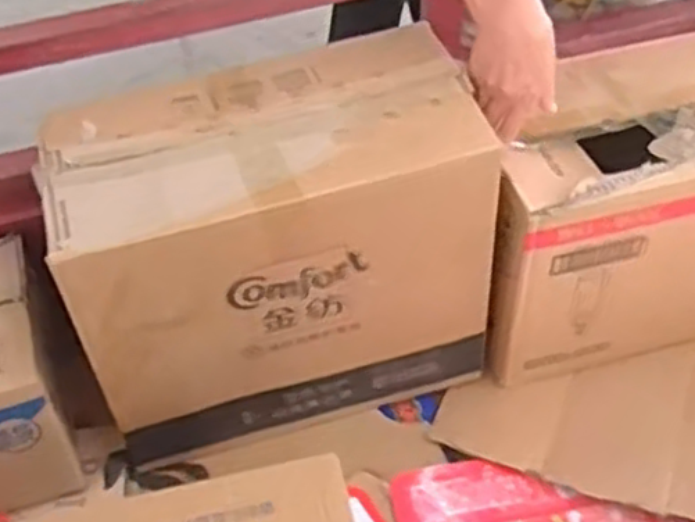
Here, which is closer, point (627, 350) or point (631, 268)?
point (631, 268)

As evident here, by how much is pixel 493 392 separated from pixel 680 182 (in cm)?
32.8

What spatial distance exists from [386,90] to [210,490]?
42.1cm

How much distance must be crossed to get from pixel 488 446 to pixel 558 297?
186mm

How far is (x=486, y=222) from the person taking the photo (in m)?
0.92

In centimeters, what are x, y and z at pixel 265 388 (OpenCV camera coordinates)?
(-8.9, 13.9, 100.2)

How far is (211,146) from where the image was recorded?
0.88m

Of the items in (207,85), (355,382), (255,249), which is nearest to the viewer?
(255,249)

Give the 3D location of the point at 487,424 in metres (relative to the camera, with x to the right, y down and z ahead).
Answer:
(0.162, 0.189, 1.069)

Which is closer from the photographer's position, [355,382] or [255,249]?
[255,249]

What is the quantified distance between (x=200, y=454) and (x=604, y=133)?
57.3 cm

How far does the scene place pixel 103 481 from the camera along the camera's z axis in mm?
1026

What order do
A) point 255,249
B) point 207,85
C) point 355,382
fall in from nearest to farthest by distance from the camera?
point 255,249 < point 207,85 < point 355,382

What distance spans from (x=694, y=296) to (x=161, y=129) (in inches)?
25.00

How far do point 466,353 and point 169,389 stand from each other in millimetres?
344

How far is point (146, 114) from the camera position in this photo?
0.92m

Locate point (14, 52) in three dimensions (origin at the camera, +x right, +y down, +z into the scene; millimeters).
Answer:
(-328, -206, 905)

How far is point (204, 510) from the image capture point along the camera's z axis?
761 mm

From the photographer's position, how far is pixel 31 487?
3.194 ft

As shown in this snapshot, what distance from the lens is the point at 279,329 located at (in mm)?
940

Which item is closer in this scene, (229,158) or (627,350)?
(229,158)

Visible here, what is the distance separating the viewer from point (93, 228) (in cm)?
80.8

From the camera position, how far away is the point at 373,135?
0.88 m
